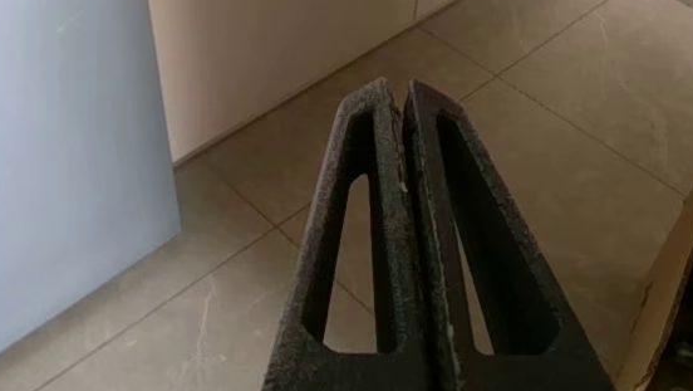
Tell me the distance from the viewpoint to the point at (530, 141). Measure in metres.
1.578 metres

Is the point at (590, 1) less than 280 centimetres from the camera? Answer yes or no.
yes

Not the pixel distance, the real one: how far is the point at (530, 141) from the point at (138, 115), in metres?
0.794 metres

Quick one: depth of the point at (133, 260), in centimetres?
129.2 centimetres

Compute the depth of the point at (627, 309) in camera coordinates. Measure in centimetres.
134.1 centimetres

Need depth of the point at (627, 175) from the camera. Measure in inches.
60.3 inches

